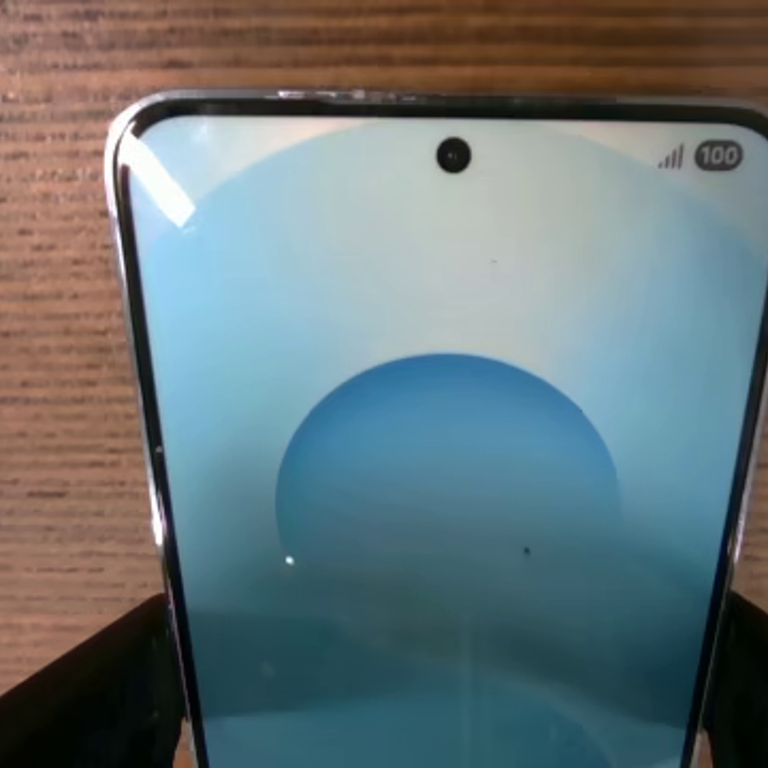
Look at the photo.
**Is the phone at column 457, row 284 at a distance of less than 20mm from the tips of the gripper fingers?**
nope

